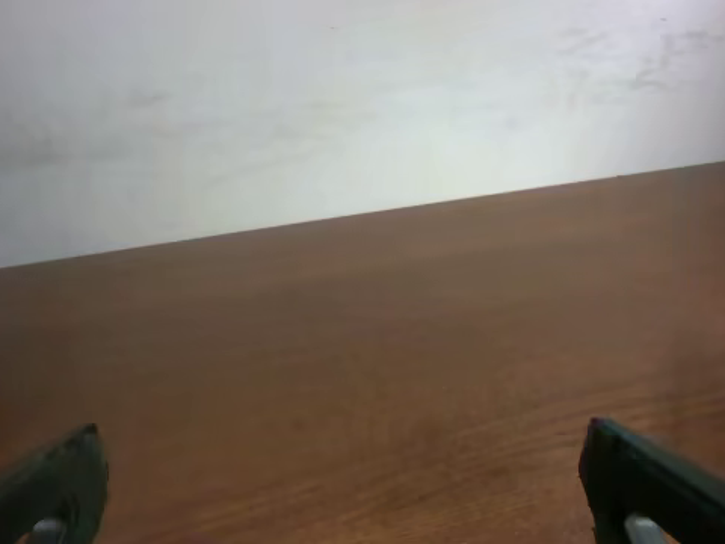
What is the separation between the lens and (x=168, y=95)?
0.529m

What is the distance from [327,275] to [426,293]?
10.6 centimetres

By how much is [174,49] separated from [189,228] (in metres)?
0.205

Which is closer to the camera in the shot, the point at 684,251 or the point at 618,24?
the point at 684,251

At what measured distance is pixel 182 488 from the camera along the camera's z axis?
0.286 metres

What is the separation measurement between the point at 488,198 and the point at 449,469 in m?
0.463

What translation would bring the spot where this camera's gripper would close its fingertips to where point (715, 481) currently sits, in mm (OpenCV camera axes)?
(53, -5, -26)

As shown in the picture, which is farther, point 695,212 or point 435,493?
point 695,212

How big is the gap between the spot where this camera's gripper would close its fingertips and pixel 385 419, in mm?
248

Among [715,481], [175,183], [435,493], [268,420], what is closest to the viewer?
[715,481]

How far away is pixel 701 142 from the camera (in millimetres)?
766

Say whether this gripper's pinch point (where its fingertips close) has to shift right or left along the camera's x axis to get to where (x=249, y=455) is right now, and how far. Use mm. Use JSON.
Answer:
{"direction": "left", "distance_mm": 68}

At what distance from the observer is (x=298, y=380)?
36.9 cm

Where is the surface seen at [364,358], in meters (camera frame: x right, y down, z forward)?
(0.001, 0.069, 0.390)

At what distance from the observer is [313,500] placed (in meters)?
0.279

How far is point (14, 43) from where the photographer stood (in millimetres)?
470

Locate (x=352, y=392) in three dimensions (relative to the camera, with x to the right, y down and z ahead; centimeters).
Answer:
(-0.8, 8.8, 35.8)

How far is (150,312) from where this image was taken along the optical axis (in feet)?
1.498

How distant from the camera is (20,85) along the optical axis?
19.14 inches

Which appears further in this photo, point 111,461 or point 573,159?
point 573,159

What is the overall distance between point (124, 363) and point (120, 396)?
0.042m

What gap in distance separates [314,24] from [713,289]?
0.484m

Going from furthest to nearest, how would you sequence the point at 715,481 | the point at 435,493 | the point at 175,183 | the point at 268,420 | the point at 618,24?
1. the point at 618,24
2. the point at 175,183
3. the point at 268,420
4. the point at 435,493
5. the point at 715,481

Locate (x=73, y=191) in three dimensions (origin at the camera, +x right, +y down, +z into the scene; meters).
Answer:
(-0.330, -0.092, 0.546)

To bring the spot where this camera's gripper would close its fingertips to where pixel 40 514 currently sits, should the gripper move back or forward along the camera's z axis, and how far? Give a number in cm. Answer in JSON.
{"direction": "back", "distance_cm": 2.2}

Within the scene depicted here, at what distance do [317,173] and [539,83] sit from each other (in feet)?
1.031

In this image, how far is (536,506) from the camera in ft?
0.898
